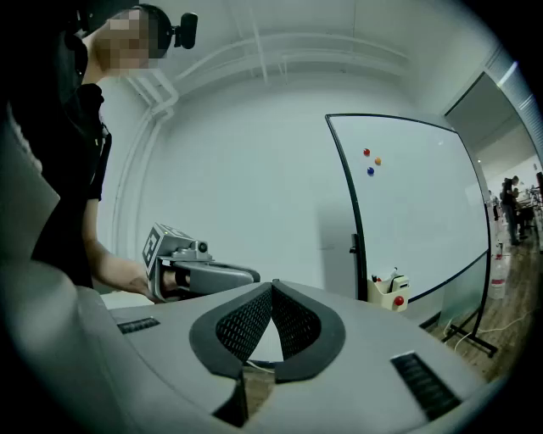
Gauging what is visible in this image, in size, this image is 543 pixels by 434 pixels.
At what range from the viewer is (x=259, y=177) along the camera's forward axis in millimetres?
993

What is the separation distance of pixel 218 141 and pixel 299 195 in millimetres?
993

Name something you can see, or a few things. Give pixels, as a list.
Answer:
- whiteboard (415, 203)

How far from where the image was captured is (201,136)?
121.1cm

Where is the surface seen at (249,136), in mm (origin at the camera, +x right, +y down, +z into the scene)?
(-209, -739, 1082)

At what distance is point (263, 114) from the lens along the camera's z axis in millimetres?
1114

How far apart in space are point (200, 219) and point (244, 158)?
65.9 centimetres

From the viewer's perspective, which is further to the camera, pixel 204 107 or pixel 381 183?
pixel 204 107

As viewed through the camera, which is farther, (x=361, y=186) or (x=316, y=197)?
(x=316, y=197)

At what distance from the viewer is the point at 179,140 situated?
1.292m

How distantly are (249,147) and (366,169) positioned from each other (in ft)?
3.178

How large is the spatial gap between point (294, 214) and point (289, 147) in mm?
569

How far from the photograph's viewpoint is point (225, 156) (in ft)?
3.586

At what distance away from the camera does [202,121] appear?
4.168 ft

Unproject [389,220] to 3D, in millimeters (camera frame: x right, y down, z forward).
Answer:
(423, 19, 370)

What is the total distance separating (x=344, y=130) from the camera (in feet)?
1.500

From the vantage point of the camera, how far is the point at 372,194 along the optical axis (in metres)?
0.397

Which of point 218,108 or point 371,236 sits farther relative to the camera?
point 218,108
